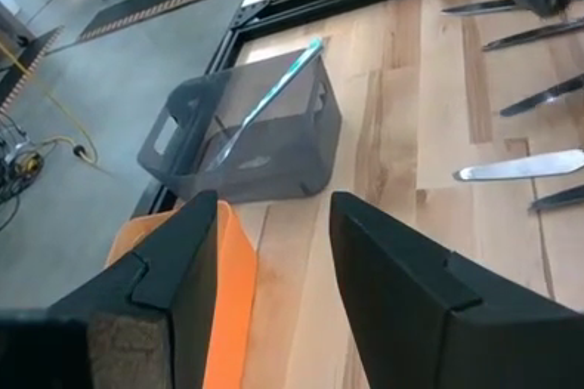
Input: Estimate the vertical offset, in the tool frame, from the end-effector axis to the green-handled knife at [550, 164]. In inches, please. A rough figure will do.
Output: 4 down
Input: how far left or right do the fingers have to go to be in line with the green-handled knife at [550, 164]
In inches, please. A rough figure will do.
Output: 9 to the right
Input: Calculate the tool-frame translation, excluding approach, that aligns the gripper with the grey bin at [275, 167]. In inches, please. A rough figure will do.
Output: 1 to the right, 5 down
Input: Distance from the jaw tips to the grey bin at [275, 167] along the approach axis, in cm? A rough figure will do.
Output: 31
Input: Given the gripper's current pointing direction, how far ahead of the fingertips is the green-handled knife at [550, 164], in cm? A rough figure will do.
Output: 24
